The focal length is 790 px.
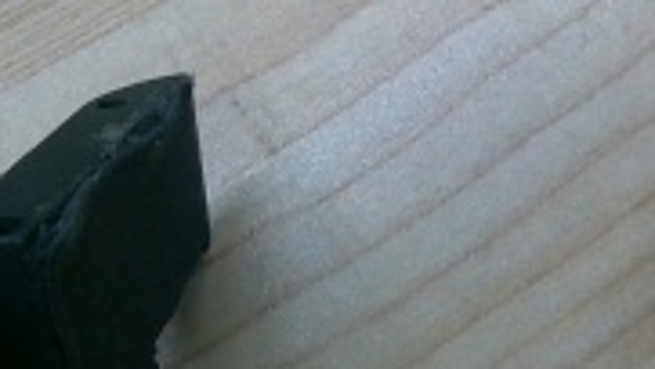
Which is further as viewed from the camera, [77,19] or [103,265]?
[77,19]

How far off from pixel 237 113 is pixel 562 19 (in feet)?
0.160

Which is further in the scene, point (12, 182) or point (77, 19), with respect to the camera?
point (77, 19)

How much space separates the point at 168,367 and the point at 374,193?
33 mm

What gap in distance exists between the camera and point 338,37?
0.114 meters

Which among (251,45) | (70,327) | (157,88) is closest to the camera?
(70,327)

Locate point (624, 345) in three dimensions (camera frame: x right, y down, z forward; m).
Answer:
(0.036, 0.020, 0.093)

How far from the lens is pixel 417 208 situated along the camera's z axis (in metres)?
0.103

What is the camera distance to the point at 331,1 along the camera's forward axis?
0.384 ft

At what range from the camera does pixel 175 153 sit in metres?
0.087

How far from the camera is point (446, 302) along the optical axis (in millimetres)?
98

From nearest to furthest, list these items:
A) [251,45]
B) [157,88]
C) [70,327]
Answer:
1. [70,327]
2. [157,88]
3. [251,45]

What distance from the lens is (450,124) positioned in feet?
0.351

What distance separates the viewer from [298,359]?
0.321 feet

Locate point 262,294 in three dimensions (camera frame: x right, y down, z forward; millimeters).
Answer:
(-8, 14, 101)

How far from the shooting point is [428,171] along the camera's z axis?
10.5cm

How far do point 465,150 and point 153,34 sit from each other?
0.159 ft

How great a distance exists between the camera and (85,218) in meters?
0.071

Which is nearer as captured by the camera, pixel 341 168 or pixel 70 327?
pixel 70 327

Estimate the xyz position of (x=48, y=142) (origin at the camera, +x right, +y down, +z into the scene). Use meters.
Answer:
(-0.026, -0.004, 0.080)

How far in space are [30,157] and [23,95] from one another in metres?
0.043

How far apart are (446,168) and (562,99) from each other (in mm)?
19
